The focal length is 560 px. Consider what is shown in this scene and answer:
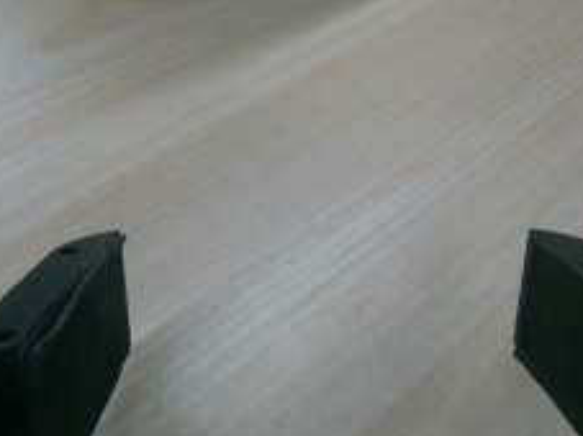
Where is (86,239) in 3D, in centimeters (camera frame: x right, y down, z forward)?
(-3.4, 0.4, 9.2)

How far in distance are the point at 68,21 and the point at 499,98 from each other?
0.129 metres

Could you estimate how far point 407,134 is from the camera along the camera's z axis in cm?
15.3

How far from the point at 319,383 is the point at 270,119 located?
0.072m

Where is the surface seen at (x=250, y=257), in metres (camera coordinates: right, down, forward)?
(-0.010, 0.009, 0.130)

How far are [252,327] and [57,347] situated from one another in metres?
0.056

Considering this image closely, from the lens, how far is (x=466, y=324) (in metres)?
0.126

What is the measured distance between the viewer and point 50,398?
68 mm

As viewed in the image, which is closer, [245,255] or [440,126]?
[245,255]

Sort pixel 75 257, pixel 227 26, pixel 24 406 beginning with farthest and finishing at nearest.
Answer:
1. pixel 227 26
2. pixel 75 257
3. pixel 24 406

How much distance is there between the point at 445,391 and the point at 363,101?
8.2 centimetres

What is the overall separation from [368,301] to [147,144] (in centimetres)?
6.9

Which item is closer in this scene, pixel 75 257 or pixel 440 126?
pixel 75 257

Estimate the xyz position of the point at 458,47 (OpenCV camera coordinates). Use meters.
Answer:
(0.052, -0.053, 0.174)

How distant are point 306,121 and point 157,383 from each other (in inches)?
3.09

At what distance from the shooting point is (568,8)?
0.189 m

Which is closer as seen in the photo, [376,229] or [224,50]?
[376,229]

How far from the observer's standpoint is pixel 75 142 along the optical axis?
14.2cm

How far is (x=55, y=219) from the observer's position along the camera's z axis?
0.130 m

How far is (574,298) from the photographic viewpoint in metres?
0.083

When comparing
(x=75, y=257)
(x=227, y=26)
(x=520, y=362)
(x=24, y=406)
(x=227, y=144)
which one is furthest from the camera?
(x=227, y=26)

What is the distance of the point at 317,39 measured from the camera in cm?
17.0

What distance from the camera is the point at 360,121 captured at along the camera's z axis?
15.4 cm
